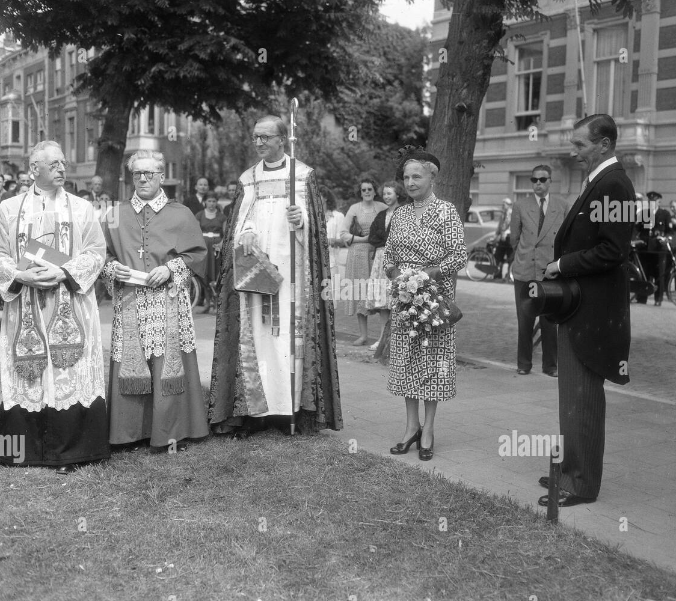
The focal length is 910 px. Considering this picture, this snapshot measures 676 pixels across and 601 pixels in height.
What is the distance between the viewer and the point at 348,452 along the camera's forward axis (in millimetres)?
6149

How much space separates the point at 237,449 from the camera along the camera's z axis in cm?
625

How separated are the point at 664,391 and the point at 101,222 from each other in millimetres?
5467

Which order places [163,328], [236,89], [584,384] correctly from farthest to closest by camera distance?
[236,89] > [163,328] > [584,384]

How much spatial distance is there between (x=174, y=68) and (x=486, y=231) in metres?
11.9

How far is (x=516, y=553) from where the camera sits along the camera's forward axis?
435 centimetres

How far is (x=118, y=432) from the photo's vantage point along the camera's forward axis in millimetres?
6123

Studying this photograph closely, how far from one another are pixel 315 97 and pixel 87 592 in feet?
52.8

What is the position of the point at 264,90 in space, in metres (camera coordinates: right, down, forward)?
(-1.42, -4.08, 17.74)

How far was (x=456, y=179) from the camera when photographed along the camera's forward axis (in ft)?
32.4

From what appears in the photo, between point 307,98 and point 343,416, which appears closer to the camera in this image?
point 343,416

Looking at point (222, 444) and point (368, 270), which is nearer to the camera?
point (222, 444)

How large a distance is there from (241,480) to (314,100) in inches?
591

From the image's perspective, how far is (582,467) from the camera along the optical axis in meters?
5.06

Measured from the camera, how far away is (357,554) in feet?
14.3

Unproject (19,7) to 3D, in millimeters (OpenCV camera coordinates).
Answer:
(-5435, -5003, 15697)

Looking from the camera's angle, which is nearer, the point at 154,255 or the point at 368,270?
the point at 154,255

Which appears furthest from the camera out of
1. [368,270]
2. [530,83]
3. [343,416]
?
[530,83]

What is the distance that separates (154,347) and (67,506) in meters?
1.38

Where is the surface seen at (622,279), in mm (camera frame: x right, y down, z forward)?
(1574, -115, 4996)

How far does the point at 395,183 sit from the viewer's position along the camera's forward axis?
391 inches

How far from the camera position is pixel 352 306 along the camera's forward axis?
11437 millimetres

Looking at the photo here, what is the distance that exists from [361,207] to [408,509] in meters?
6.31
